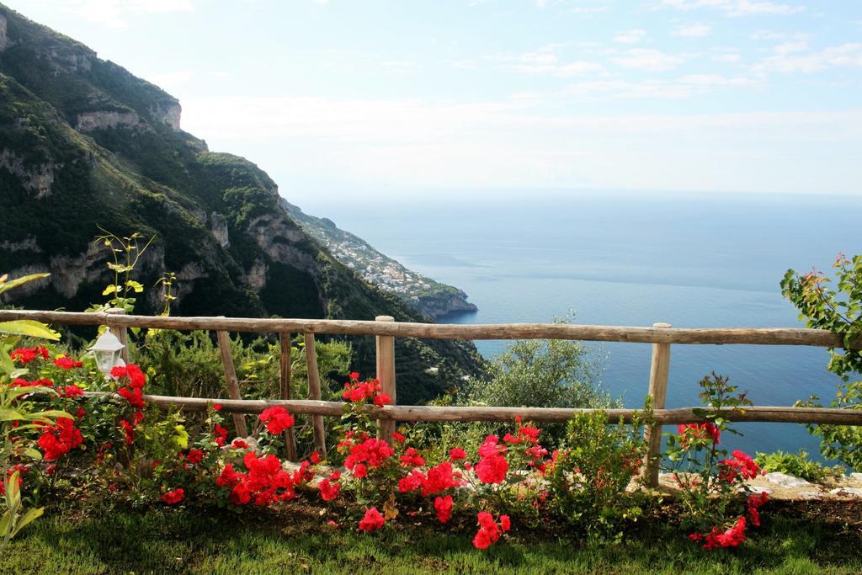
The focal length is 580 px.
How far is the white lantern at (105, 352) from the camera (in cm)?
415.6
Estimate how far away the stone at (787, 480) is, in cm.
459.4
